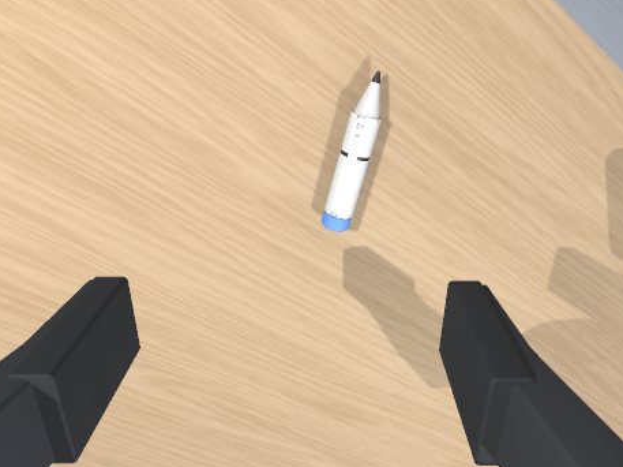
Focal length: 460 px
Measured from the camera, the closer of the marker @ (x=353, y=159) and the spot at (x=293, y=275) is the marker @ (x=353, y=159).
Measured point to point, the spot at (x=390, y=12) and the marker @ (x=353, y=159) are 7.2 cm apart.
The photo places the spot at (x=405, y=36) at a depth of 21.8 cm.
Comparing the spot at (x=390, y=12) and the spot at (x=226, y=264), the smaller distance from the camera belongs to the spot at (x=390, y=12).
The distance from the camera to the spot at (x=297, y=288) comes out to 28.0 cm.
From where the picture was taken, the spot at (x=612, y=29) is about 22.5 cm away.
The spot at (x=87, y=266) lies at roughly 26.0 cm from the camera.
Measured point to point, the spot at (x=226, y=264) and the spot at (x=293, y=275) are 3.9 cm apart.
